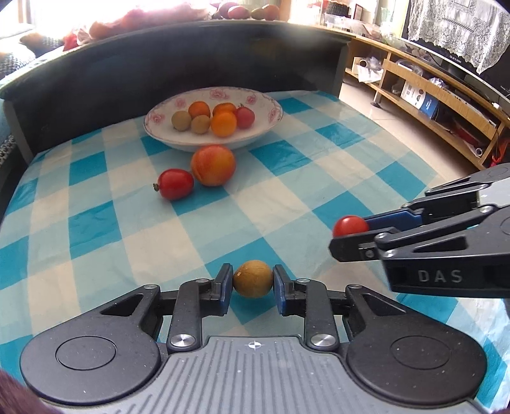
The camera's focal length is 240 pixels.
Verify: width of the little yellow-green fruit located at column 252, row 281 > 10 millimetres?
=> yes
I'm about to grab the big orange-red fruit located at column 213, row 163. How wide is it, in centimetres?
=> 4.3 centimetres
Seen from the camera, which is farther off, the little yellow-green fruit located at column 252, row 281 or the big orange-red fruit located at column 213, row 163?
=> the big orange-red fruit
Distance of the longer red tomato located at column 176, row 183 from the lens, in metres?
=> 0.214 metres
